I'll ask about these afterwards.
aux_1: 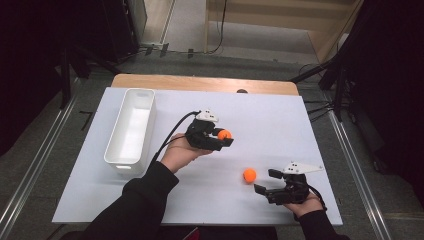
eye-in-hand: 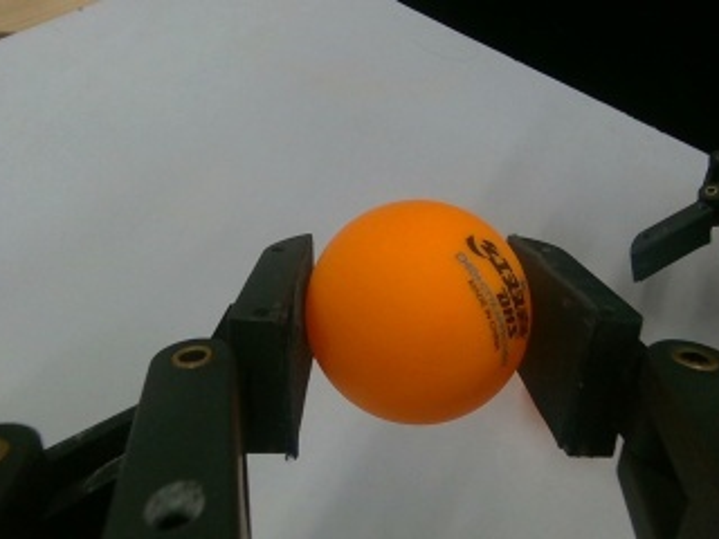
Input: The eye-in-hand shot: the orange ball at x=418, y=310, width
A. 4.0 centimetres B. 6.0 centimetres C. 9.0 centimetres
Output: A. 4.0 centimetres
